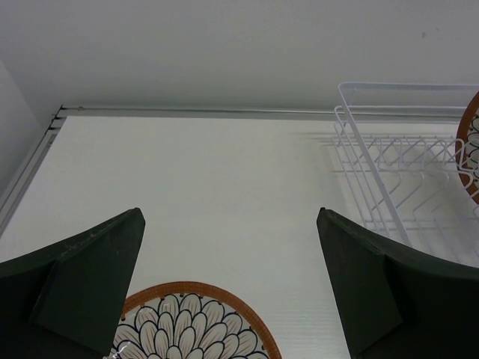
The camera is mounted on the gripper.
To move the rack seen at (401,170) away from the middle of the image, do I slide it right or left? right
Which side of the rack seen at (401,170) would you tap to send it away from the middle of the picture, right or left? left
